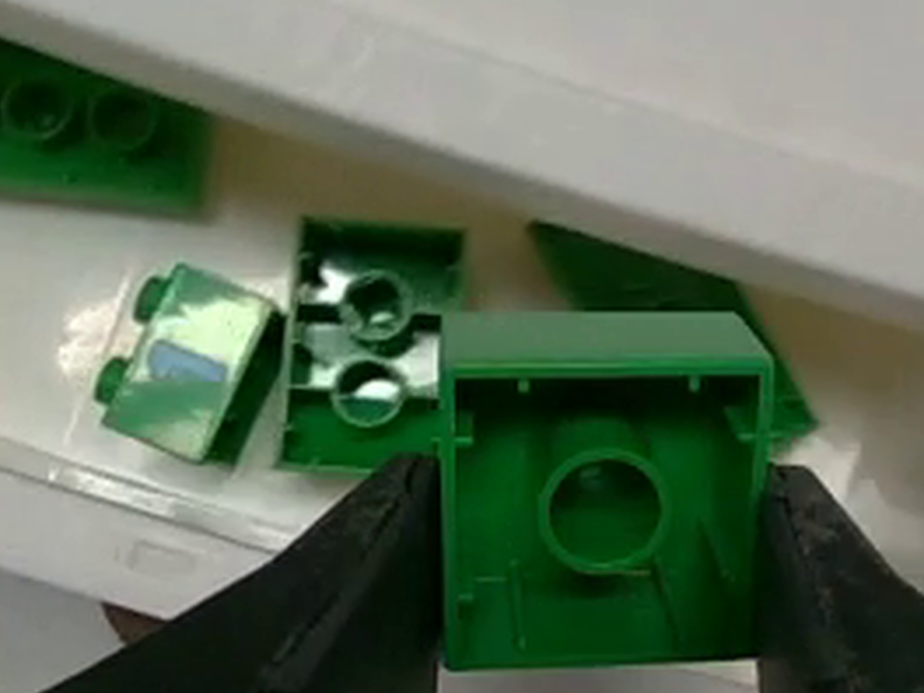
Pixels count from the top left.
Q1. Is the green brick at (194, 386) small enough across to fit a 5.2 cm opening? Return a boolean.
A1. true

